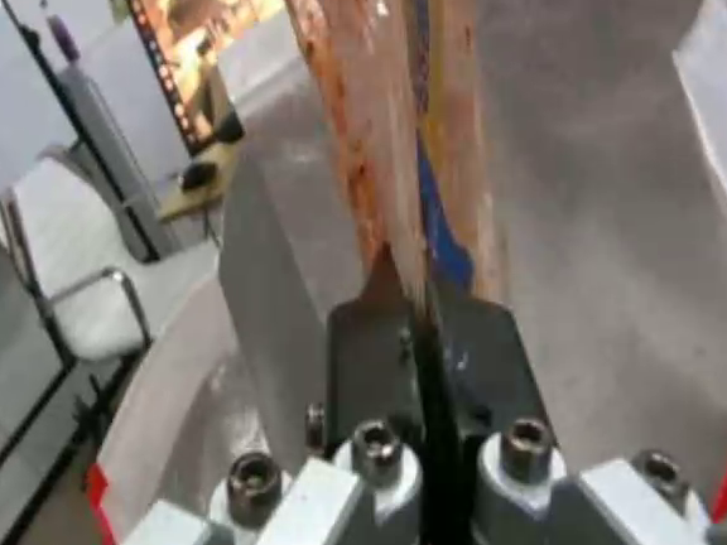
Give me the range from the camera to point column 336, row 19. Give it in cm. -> 13.3 centimeters
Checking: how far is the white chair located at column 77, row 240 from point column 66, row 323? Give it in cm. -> 32.0 centimeters
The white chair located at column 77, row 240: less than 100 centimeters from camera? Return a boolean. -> False
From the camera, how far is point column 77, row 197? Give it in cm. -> 233.9 centimeters
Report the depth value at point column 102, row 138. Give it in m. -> 3.005 meters
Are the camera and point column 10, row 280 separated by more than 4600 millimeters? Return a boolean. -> False
